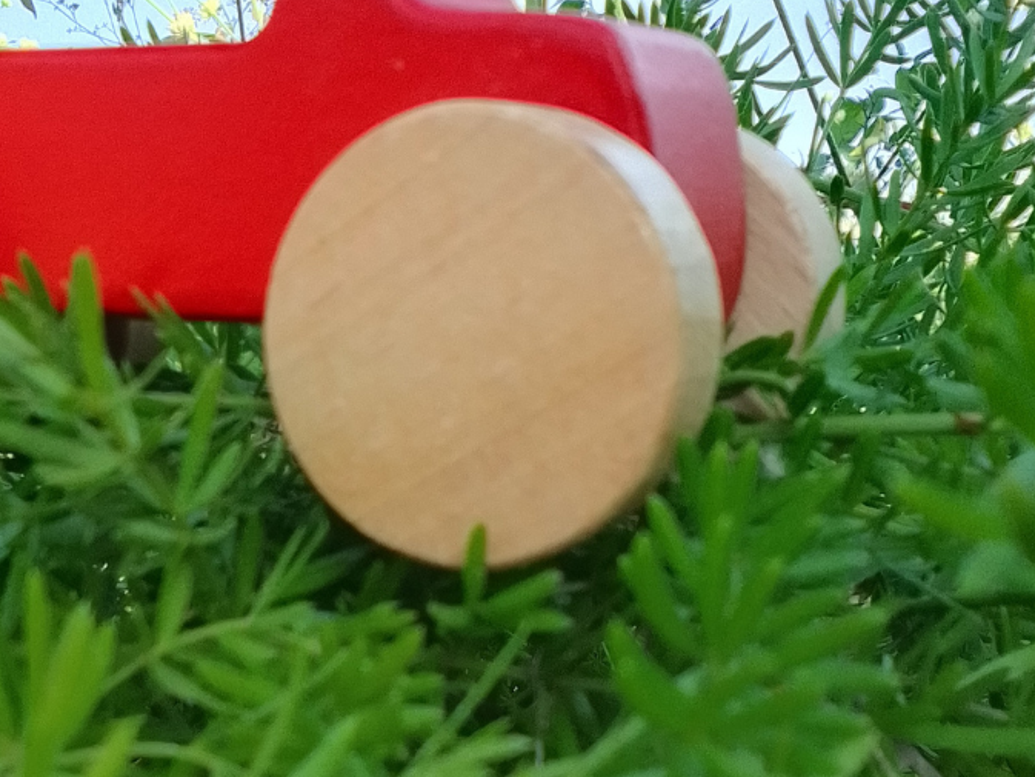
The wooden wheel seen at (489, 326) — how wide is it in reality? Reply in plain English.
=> The real width of the wooden wheel seen at (489, 326) is roughly 44 millimetres.
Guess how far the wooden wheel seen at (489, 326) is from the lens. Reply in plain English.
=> The camera is separated from the wooden wheel seen at (489, 326) by 198 millimetres.
